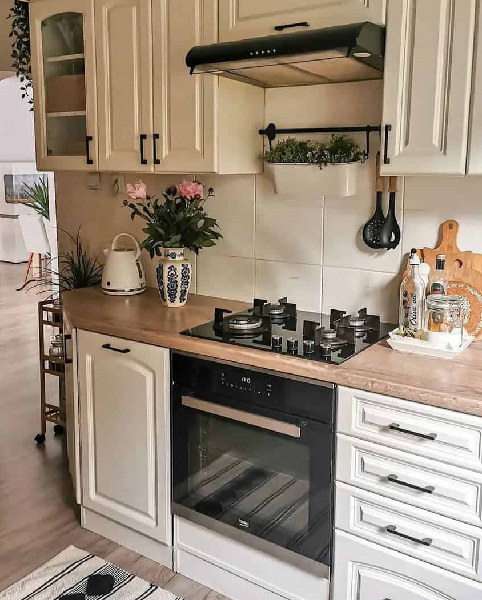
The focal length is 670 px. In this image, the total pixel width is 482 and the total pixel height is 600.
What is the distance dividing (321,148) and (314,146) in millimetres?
92

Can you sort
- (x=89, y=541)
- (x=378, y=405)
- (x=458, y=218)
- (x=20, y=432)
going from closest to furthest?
(x=378, y=405), (x=458, y=218), (x=89, y=541), (x=20, y=432)

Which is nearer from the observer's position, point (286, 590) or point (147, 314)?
point (286, 590)

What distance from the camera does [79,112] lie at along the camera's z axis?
2.82 meters

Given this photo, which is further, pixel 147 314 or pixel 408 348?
pixel 147 314

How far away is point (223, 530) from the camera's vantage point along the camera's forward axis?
2.29m

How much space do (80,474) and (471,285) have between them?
1661mm

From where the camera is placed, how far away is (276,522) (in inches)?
84.8

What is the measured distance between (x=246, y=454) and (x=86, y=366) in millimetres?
773

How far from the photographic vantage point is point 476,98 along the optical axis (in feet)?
6.13

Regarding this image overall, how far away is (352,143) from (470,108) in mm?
537

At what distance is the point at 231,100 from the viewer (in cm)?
244

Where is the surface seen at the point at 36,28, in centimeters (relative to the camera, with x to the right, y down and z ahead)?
(-88, -116, 287)

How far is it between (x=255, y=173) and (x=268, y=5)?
0.67 meters

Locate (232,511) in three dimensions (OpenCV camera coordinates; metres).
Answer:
(-0.03, 0.71, 2.26)

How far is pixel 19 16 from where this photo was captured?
316 centimetres

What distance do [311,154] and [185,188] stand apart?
1.59ft

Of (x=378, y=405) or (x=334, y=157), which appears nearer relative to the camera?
(x=378, y=405)

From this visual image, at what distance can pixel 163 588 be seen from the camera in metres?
2.40

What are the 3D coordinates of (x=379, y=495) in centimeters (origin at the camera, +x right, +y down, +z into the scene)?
(39, 55, 191)

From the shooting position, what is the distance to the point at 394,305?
242 cm

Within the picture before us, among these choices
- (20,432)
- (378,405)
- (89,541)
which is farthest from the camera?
(20,432)

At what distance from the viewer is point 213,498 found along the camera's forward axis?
7.57 feet
